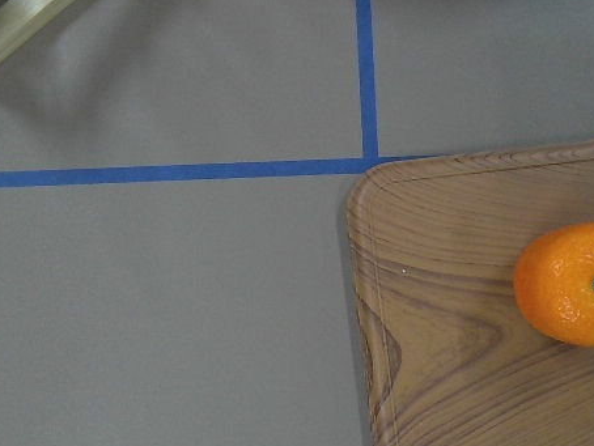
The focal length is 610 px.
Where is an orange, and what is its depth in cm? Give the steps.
Position in the image: (582, 283)
Endpoints: (583, 224), (583, 345)
Apparent size = 345 - 224 = 121 px
True size ≈ 6.8 cm
Depth = focal length · true size / apparent size = 610 · 6.8 / 121 = 34.3 cm
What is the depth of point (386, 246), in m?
0.378
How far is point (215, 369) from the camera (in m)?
0.385
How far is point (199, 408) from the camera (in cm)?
38.3
